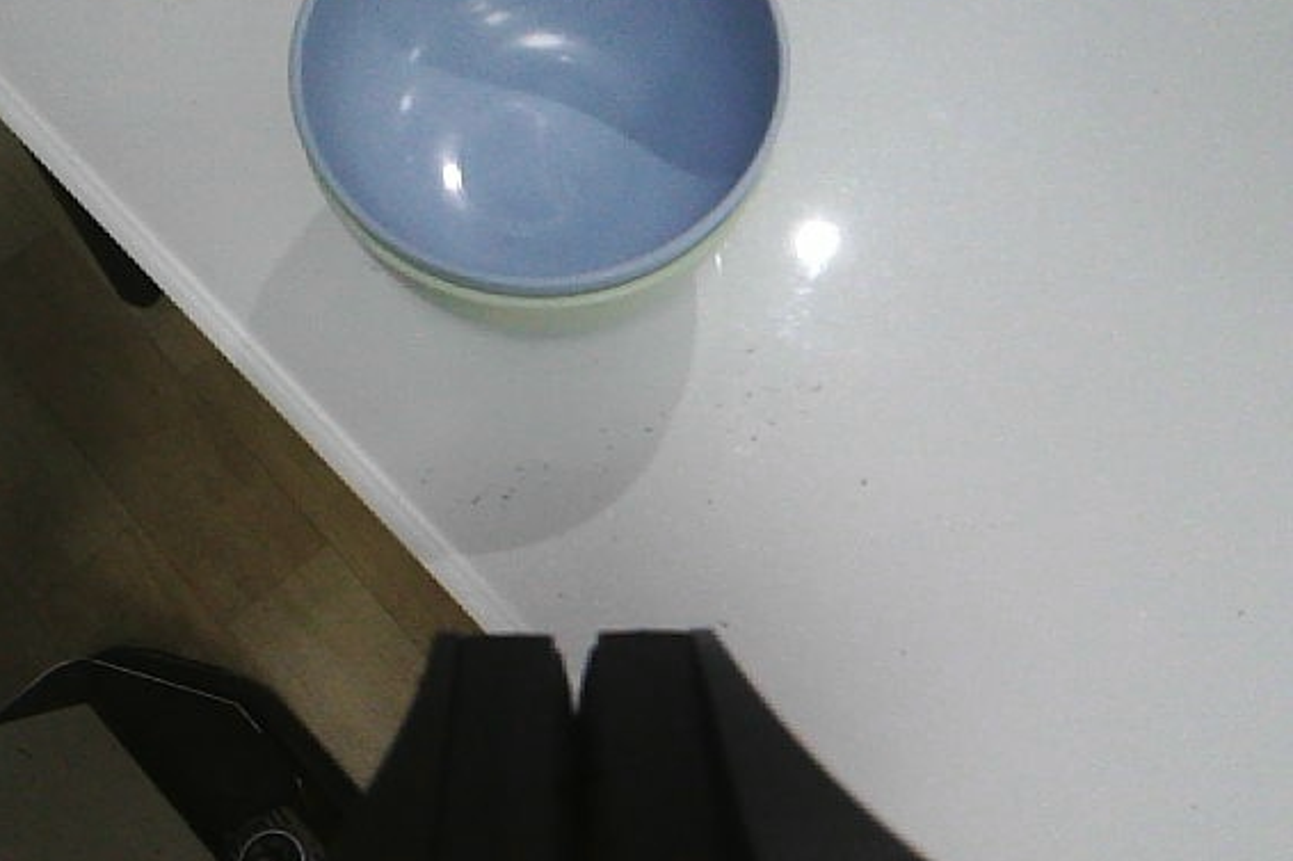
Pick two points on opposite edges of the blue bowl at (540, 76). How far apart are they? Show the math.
Real size: about 13.0 cm
Opposite edges: (293, 94), (780, 94)
Apparent size = 780 - 293 = 487 px
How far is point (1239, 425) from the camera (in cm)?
34.4
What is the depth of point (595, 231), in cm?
34.7
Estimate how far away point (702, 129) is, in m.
0.34
